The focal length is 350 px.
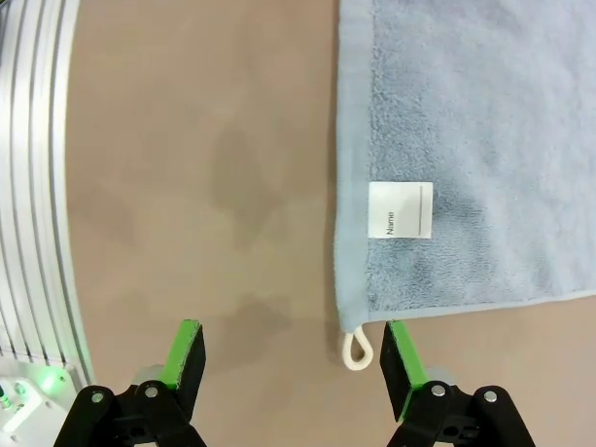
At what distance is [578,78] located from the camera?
6.98 inches

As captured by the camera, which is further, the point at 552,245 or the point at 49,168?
the point at 49,168

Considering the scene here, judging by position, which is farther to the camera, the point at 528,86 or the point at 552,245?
the point at 552,245

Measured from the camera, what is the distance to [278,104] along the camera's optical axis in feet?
0.565

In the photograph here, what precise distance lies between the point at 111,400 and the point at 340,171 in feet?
0.481

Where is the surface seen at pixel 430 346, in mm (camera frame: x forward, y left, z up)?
(208, -86, -79)

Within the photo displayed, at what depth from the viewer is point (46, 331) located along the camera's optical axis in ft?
1.086

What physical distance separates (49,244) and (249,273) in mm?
270

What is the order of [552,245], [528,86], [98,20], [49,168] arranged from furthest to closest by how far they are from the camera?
[49,168] > [552,245] > [528,86] > [98,20]

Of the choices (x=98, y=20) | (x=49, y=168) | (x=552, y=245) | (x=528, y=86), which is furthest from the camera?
(x=49, y=168)

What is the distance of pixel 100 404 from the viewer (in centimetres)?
8.0

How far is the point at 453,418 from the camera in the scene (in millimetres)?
84

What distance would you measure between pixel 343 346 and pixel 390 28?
0.598 feet

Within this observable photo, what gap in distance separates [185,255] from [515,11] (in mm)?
255

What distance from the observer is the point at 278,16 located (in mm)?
162

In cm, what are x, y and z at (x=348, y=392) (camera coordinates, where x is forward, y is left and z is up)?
(21.1, -3.3, -11.0)

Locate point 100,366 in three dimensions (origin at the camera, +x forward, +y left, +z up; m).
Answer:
(0.194, 0.131, -0.094)

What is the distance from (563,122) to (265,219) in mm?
208

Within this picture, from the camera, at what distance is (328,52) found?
0.553ft

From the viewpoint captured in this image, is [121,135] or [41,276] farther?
[41,276]

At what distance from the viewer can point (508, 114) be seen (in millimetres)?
180

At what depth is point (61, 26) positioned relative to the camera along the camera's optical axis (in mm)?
264
